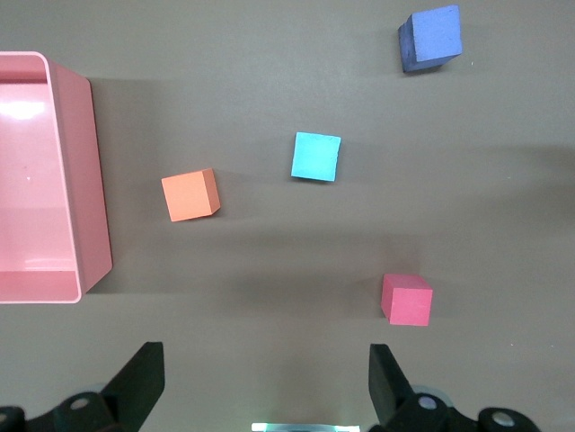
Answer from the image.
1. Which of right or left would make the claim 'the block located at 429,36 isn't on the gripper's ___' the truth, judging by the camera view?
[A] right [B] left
[B] left
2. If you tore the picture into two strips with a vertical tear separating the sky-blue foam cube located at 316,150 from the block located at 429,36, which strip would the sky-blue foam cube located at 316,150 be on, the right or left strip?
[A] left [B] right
[A] left
